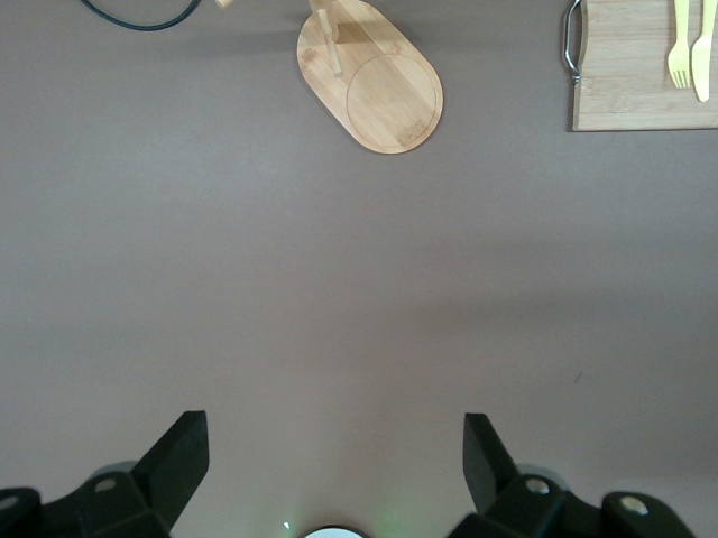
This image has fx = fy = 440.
Operator: Please tell me the depth of the surface at (45, 443) as seen from the camera. In centimeters, please. Roughly is fine.
Robot: 68 cm
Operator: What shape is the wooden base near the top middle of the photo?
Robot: It is a long oval with rounded ends.
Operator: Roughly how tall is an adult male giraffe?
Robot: An adult male giraffe is usually about 5 to 5.5 metres tall.
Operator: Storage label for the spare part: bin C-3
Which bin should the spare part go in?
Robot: Bin C-3
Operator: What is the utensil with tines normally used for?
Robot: Picking up and eating food
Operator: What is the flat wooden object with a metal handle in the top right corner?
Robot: It looks like a wooden cutting board.
